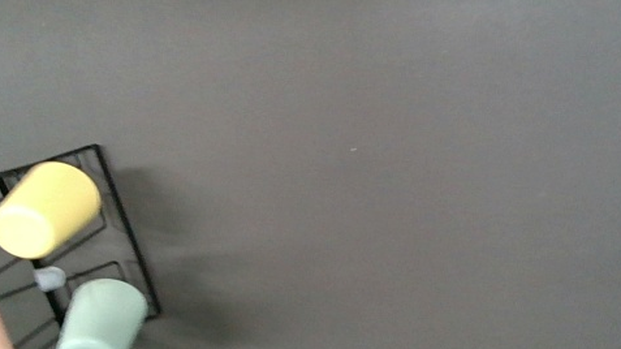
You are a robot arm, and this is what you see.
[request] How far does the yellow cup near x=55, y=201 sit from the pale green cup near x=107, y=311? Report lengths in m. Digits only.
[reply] 0.119
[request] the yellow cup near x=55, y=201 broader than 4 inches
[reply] no
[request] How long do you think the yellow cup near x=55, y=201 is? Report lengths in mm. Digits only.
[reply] 98
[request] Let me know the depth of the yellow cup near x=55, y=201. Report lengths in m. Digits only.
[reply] 0.468
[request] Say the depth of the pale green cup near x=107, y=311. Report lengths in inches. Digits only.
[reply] 19.6
